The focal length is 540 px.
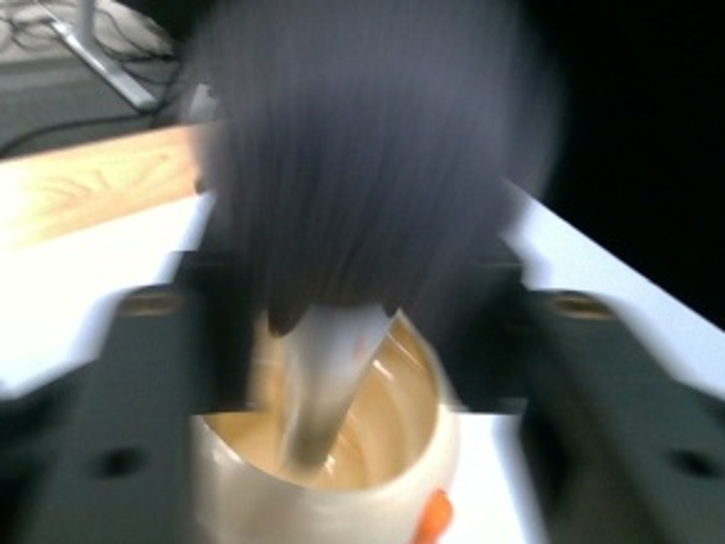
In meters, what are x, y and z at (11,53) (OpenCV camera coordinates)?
(-1.084, -0.677, 1.554)

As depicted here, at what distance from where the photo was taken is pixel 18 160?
1.100ft

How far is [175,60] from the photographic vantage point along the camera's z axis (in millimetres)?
1864

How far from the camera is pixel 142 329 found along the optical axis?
7.1cm

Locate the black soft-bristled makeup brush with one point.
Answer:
[363,165]

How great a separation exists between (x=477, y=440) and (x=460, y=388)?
0.669 ft

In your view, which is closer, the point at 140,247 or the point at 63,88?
the point at 140,247

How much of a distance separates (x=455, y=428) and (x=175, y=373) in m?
0.114

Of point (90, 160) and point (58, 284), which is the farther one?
point (90, 160)

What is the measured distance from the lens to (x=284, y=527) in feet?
0.400

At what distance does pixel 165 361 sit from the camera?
2.56 inches

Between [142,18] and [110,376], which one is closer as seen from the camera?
[110,376]

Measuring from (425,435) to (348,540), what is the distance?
1.60 inches

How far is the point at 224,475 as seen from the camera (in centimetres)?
12.3

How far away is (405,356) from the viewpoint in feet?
0.592

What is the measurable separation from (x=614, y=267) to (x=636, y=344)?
439 millimetres

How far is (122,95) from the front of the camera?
5.255ft

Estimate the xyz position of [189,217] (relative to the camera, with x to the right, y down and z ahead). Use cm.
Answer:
(-10.7, -3.4, 32.5)
